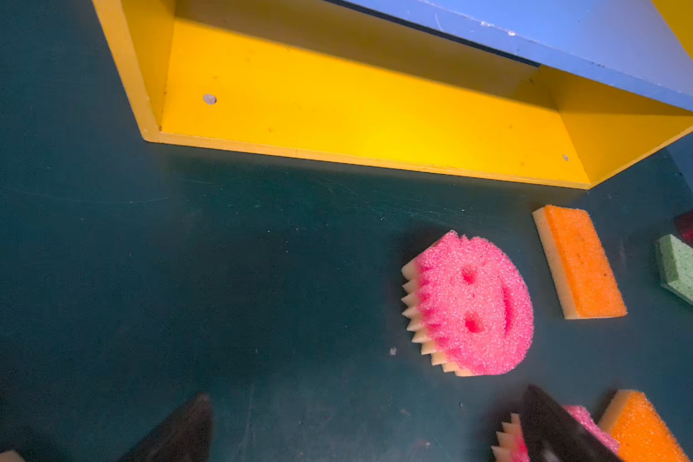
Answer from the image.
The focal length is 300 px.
In the camera view, does sliding the pink sponge at (469, 304) away from the orange sponge at (588, 291) mean moving it right or left?
Answer: left
From which side of the photo should a sideways-moving cover start so that the pink sponge at (469, 304) stays visible longer than the orange sponge at (588, 291), right or left?
Answer: right
